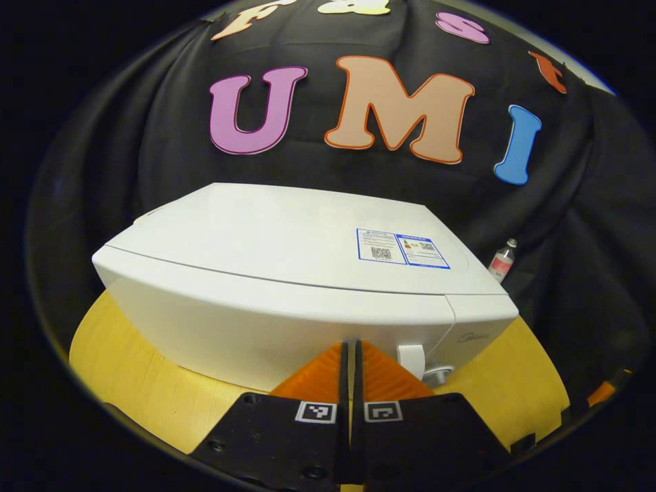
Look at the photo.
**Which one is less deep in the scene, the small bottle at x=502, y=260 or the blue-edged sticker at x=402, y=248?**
The blue-edged sticker.

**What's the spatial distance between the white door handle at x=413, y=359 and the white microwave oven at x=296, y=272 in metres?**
Roughly 0.109 metres.

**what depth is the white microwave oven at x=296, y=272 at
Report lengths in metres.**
Roughly 0.150 metres.

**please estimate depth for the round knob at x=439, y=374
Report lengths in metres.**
Roughly 0.162 metres.

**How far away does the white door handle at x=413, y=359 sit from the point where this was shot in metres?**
Roughly 0.126 metres.

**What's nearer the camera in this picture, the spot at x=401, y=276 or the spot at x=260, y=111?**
The spot at x=401, y=276.

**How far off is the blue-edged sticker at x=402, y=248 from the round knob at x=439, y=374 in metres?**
Roughly 0.154 metres.

